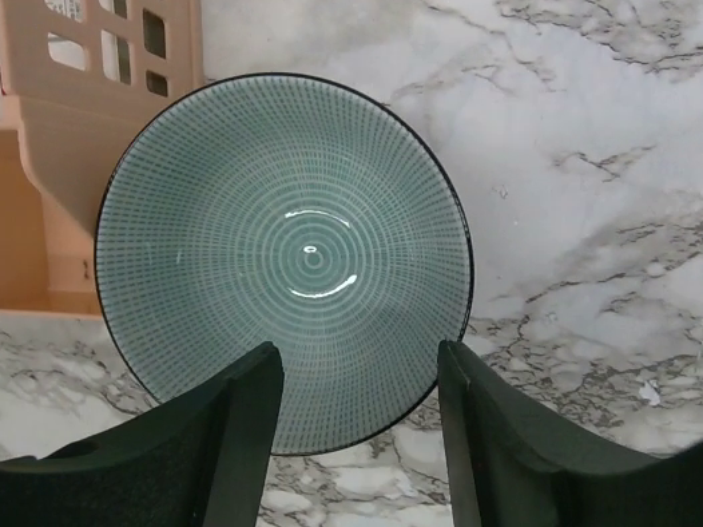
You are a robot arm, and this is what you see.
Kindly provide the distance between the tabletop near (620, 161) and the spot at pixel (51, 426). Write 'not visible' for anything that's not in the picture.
roughly 281 millimetres
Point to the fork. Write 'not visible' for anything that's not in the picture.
not visible
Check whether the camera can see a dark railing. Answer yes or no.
no
